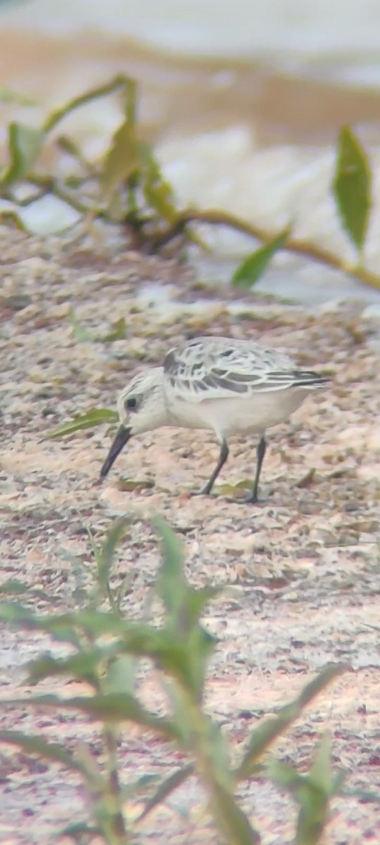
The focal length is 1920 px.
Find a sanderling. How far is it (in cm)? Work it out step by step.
Position in the image: (214, 394)
Edges: (119, 411), (326, 376)
Apparent size = sqrt((326 - 119)^2 + (411 - 376)^2) = 210 px
Physical size ≈ 12.3 cm
Distance from the camera = focal length * physical size / apparent size = 1920 * 12.3 / 210 = 112.5 cm
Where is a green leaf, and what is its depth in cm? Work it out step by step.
Position in the image: (353, 186)
Edges: (347, 126), (358, 251)
Apparent size = sqrt((358 - 347)^2 + (251 - 126)^2) = 125 px
Physical size ≈ 9.4 cm
Distance from the camera = focal length * physical size / apparent size = 1920 * 9.4 / 125 = 144.4 cm
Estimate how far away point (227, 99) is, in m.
1.91
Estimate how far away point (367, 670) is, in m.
0.93
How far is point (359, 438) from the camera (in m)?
1.21
